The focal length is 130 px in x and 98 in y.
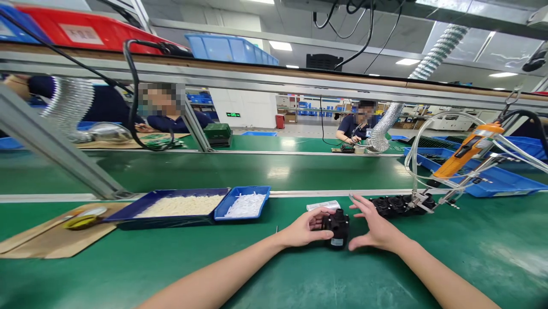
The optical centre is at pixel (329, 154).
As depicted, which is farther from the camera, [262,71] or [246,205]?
[246,205]

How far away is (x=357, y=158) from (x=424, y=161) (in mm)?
429

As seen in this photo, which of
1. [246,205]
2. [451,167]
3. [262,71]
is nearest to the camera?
[262,71]

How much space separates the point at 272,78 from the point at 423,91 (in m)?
0.40

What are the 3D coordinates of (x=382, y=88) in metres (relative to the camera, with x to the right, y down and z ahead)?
(0.138, -0.227, 0.347)

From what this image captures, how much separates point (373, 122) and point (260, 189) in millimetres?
1290

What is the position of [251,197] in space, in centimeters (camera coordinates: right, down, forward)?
(-27.5, 20.0, 47.6)

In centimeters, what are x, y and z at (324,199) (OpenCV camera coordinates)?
(-2.1, 22.5, 51.4)

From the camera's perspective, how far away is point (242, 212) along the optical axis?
1.356 feet

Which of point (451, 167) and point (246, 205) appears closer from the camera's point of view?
point (451, 167)

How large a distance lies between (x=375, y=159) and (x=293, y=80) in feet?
2.89

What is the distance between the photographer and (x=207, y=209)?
422mm

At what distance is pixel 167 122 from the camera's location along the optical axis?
1.21 meters

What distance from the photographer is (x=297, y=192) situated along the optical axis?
21.33 inches

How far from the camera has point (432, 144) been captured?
3.804ft

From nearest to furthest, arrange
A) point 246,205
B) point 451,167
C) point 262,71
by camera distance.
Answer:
1. point 262,71
2. point 451,167
3. point 246,205

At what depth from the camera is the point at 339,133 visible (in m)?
1.31

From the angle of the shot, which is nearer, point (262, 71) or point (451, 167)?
point (262, 71)

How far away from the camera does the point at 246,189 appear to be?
0.49 metres

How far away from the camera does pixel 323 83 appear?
0.33 metres

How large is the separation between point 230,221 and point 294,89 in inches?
20.48

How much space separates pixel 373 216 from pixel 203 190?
1.839 feet

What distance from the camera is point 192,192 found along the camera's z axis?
46.2cm
